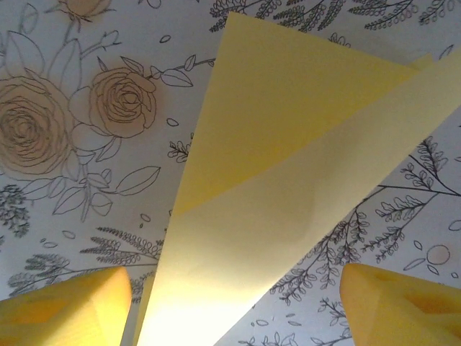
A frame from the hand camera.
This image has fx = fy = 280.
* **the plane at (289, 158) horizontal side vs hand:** right
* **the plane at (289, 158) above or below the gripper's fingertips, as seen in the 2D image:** above
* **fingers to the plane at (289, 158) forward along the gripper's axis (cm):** 2.8
